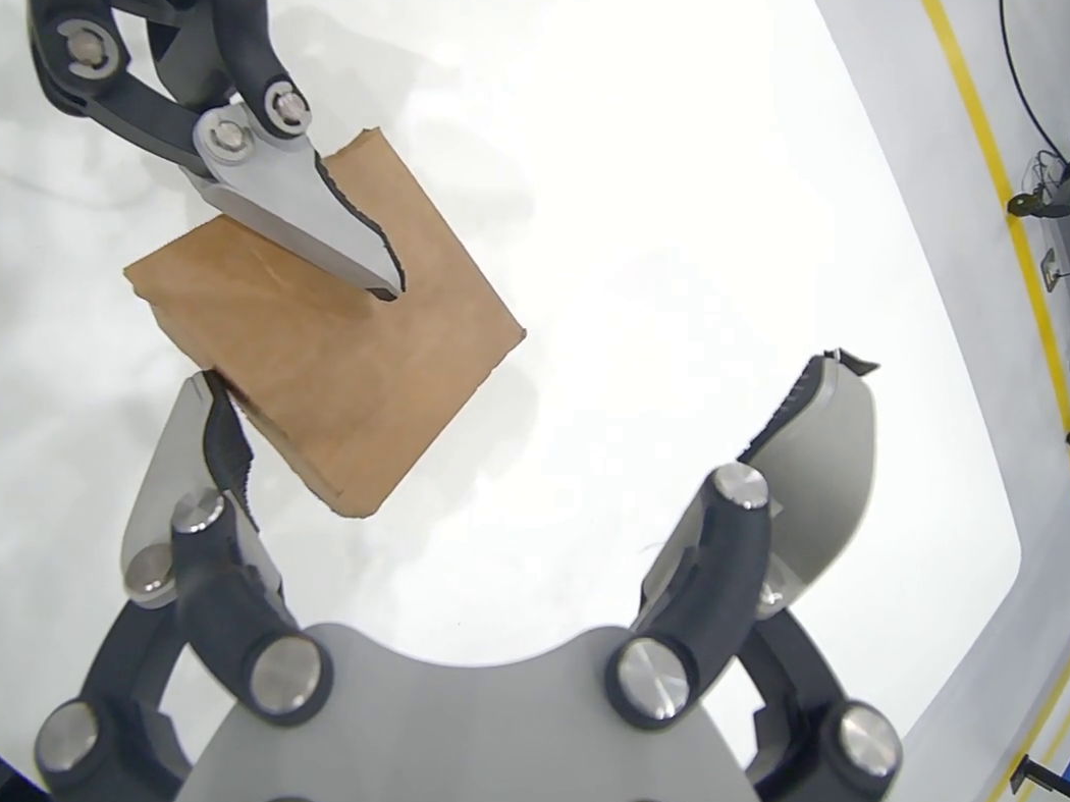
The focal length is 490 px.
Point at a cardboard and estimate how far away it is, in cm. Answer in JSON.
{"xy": [352, 381], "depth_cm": 13.0}
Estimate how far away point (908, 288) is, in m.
0.343
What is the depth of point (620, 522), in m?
0.282
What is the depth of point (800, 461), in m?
0.075
